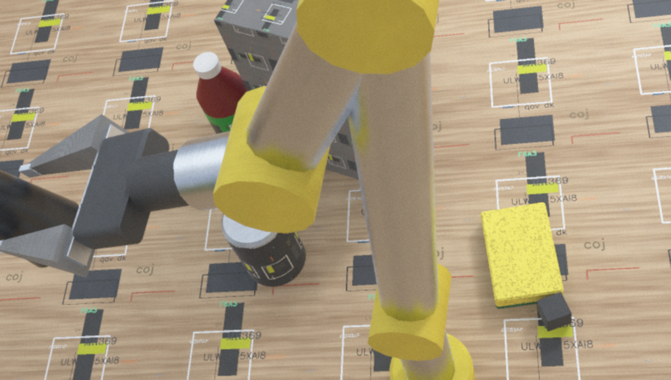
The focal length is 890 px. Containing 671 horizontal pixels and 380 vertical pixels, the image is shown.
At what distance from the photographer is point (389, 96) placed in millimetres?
488

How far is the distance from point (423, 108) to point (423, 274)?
21.3 cm

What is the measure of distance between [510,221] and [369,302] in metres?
0.19

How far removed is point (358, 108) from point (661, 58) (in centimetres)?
73.7

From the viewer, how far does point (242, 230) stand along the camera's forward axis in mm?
984

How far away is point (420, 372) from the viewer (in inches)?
34.39

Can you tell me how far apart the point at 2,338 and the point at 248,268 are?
33.4 centimetres

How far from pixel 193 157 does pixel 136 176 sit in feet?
0.21

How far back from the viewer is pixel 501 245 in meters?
1.00

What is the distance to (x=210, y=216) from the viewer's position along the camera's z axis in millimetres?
1138

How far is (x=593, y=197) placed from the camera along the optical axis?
103.8cm

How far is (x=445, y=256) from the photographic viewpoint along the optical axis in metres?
1.04

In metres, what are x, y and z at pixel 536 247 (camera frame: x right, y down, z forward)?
(0.225, 0.064, 0.994)

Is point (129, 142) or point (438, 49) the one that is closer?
point (129, 142)

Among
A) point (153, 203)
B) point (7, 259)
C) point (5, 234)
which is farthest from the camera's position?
point (7, 259)

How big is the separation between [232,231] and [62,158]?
0.930 ft

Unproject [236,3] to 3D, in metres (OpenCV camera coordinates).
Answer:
(-0.106, -0.199, 0.952)

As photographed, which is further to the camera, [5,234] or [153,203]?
[5,234]

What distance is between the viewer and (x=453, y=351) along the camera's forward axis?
3.083 feet

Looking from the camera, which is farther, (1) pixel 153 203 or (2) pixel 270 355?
(2) pixel 270 355

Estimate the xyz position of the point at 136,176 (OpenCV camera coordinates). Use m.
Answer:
(-0.144, -0.009, 0.642)

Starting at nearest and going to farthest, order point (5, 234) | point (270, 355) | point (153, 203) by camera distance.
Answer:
point (153, 203)
point (5, 234)
point (270, 355)

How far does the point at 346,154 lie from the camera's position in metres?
1.07
